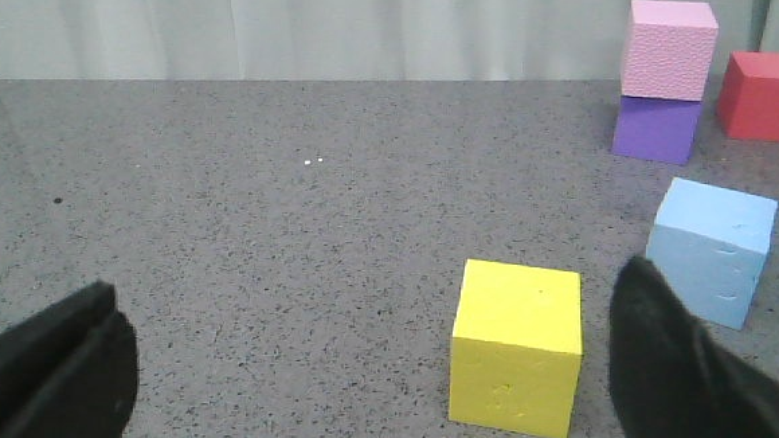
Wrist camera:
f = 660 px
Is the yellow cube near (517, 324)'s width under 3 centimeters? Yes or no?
No
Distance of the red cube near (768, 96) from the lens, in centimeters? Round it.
56 centimeters
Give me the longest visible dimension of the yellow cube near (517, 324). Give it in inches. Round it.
3 inches
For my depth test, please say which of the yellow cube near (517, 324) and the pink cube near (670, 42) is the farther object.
The pink cube
